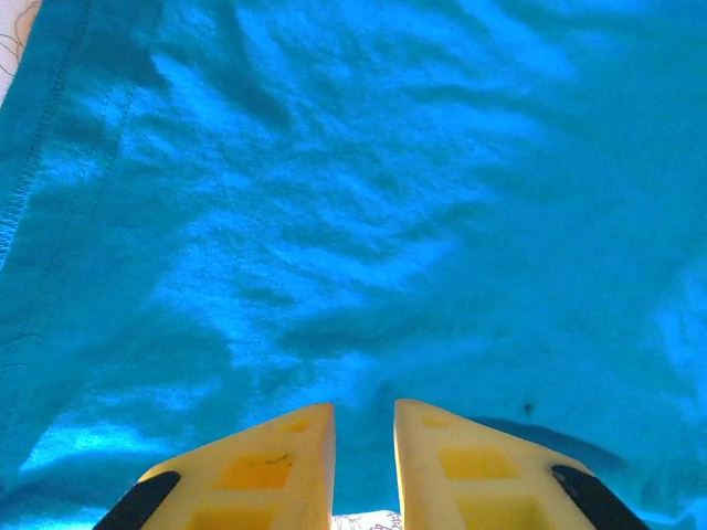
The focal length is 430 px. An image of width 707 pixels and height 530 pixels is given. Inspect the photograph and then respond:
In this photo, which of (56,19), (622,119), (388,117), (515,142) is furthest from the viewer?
(622,119)

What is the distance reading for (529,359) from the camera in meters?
0.227

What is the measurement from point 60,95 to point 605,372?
0.292m

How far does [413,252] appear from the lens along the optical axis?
0.662ft

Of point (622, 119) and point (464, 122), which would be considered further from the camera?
point (622, 119)

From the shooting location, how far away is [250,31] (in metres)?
0.172

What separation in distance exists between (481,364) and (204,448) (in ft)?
0.563

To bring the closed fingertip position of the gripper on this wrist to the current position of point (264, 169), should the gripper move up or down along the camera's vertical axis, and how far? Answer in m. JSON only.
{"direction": "up", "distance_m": 0.074}

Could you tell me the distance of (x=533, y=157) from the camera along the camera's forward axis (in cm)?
21.9

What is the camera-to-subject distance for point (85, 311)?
6.25 inches

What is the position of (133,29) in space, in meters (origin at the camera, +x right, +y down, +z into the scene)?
(-0.084, -0.088, 0.159)

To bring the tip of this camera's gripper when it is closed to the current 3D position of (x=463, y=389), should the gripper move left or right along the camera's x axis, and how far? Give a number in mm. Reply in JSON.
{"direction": "right", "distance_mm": 51}

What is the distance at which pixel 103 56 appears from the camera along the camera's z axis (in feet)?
0.514

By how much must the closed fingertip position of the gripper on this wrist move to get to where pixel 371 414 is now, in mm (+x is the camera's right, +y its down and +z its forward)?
(5, 35, 108)

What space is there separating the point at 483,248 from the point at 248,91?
13.0cm

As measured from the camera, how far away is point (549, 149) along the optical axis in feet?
0.727

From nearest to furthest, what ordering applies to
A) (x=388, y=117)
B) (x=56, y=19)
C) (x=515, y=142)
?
1. (x=56, y=19)
2. (x=388, y=117)
3. (x=515, y=142)

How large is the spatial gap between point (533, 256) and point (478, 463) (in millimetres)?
171

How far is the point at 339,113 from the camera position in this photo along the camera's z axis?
18.6 centimetres

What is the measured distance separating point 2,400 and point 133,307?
0.168ft

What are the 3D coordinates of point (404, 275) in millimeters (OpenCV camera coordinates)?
(22, 5, 201)

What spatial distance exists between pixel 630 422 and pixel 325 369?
189 millimetres

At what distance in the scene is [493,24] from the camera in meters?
0.206

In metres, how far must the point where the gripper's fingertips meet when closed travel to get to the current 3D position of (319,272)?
0.102

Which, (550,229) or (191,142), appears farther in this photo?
(550,229)

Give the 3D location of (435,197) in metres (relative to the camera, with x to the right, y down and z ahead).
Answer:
(0.037, -0.032, 0.203)
